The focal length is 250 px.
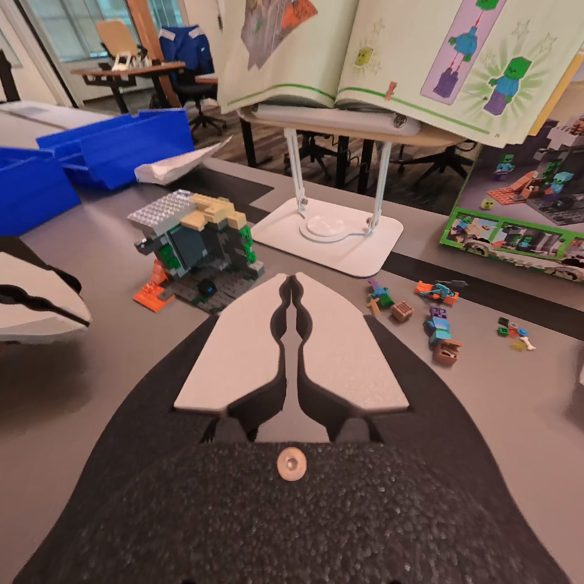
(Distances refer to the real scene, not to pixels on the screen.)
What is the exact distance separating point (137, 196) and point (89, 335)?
1.286ft

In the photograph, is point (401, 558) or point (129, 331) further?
point (129, 331)

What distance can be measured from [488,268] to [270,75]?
0.363 metres

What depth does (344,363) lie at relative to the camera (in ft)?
0.249

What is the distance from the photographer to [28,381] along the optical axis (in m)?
0.256

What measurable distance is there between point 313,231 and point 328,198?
5.58 inches

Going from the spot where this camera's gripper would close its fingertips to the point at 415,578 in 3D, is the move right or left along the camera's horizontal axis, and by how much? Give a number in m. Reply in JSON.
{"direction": "right", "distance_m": 0.018}

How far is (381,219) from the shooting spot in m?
0.426

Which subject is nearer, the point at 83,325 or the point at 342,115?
the point at 83,325

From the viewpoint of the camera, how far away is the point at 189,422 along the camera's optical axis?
0.061 meters

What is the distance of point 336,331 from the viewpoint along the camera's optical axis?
0.288 ft

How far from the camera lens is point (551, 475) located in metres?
0.179

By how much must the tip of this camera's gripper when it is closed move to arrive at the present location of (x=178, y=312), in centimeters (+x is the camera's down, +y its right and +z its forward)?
(3.5, -14.4, 16.6)

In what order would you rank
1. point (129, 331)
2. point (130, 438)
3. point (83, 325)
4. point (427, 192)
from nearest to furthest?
1. point (130, 438)
2. point (83, 325)
3. point (129, 331)
4. point (427, 192)

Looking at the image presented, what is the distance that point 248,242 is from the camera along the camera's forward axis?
319mm

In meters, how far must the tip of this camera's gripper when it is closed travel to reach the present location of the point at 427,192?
2.248

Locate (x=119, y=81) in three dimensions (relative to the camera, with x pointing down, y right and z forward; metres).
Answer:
(-2.224, -1.825, 2.591)

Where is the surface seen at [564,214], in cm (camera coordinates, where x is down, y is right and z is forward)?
(-8.8, 31.0, 27.9)

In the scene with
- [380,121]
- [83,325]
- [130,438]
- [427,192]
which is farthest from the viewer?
[427,192]

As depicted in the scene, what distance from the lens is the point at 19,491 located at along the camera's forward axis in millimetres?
191

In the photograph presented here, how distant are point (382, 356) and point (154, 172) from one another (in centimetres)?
55.9

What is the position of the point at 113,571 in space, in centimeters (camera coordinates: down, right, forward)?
(4.3, -2.7, 3.7)

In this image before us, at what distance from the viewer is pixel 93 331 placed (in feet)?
0.975

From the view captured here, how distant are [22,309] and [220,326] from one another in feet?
0.648

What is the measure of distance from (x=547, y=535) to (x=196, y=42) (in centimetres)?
465.1

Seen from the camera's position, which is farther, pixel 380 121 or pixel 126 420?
pixel 380 121

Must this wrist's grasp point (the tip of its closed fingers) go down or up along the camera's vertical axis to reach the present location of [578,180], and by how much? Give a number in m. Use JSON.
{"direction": "up", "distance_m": 0.109}
